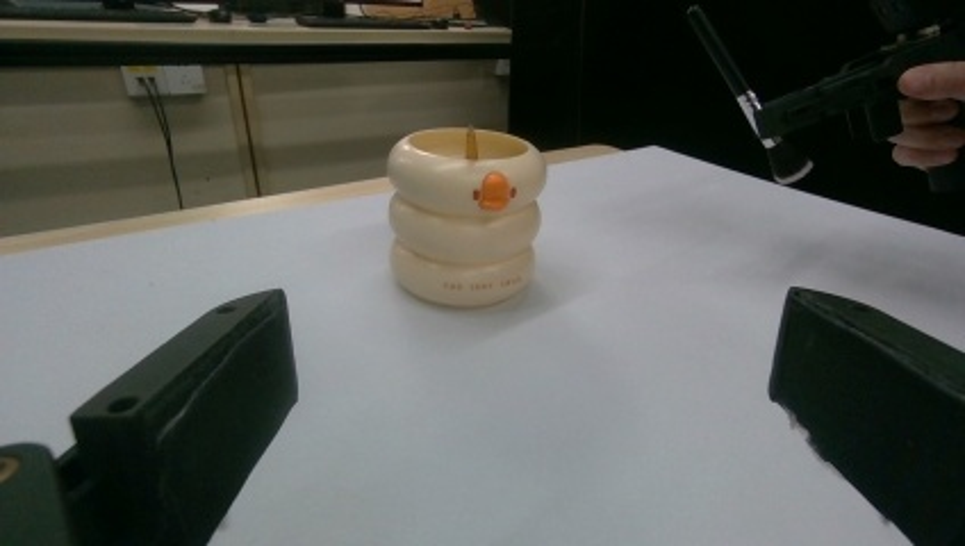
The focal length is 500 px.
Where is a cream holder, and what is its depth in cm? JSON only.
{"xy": [467, 176], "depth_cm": 28.0}
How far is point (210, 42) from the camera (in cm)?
95.3
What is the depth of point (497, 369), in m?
0.277
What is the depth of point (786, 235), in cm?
46.7
